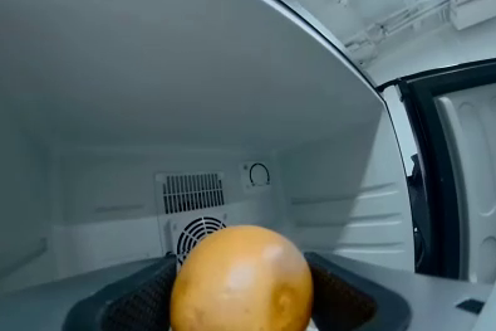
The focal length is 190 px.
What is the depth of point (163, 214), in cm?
22.4
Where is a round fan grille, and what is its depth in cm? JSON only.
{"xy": [200, 227], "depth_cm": 23.7}
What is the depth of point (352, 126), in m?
0.25
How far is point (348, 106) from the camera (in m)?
0.20
